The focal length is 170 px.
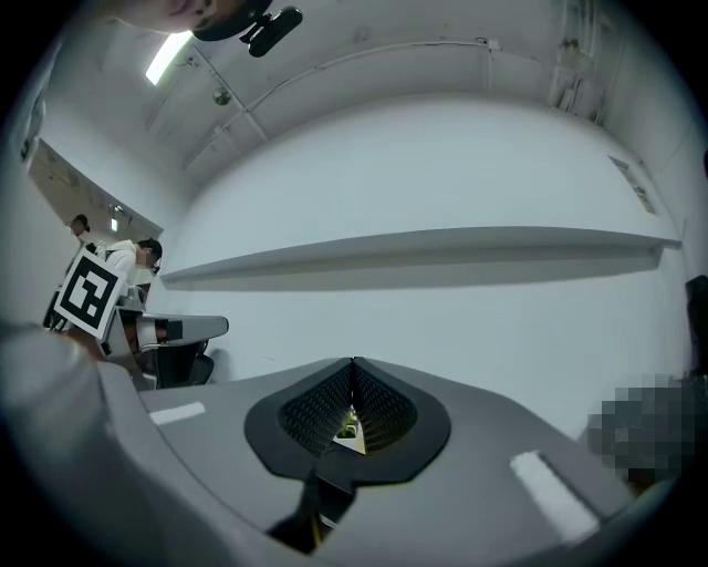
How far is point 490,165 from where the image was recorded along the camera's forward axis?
525 mm

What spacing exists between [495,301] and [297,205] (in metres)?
0.977

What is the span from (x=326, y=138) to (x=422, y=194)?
93.3cm

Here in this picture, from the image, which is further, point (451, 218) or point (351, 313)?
point (351, 313)

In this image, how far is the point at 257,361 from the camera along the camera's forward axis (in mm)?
740

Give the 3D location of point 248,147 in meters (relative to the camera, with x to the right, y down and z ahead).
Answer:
(-1.310, -1.613, 1.528)

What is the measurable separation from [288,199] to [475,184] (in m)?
0.896

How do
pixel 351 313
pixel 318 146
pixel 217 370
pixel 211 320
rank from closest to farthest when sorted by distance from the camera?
1. pixel 211 320
2. pixel 351 313
3. pixel 217 370
4. pixel 318 146

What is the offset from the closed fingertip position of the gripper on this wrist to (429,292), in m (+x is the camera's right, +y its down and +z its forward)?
(0.293, -0.001, 0.502)

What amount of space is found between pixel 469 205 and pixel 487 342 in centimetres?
49.1

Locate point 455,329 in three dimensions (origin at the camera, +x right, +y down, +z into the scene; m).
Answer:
(0.359, 0.180, 0.535)

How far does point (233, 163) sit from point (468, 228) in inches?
106.49

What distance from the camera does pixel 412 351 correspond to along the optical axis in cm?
55.8

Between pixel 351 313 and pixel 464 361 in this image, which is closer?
pixel 464 361

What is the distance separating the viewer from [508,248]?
550 millimetres

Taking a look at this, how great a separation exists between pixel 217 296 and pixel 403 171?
141.7cm

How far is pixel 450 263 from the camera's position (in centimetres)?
61.7

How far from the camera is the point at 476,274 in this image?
571 mm

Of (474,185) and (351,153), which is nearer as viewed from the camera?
(474,185)

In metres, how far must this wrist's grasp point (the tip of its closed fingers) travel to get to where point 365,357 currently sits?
0.552

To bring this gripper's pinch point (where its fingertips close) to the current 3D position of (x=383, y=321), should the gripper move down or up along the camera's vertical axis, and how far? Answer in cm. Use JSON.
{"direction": "down", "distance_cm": 11.0}

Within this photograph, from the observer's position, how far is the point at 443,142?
2.135ft

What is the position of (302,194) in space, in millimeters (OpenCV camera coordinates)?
(-278, -448, 807)

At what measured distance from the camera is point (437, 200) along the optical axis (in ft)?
1.782

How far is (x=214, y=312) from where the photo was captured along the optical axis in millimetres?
982

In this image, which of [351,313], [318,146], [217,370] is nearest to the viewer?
[351,313]

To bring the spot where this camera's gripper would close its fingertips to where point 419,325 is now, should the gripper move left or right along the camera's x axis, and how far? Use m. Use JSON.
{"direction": "right", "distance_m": 0.245}
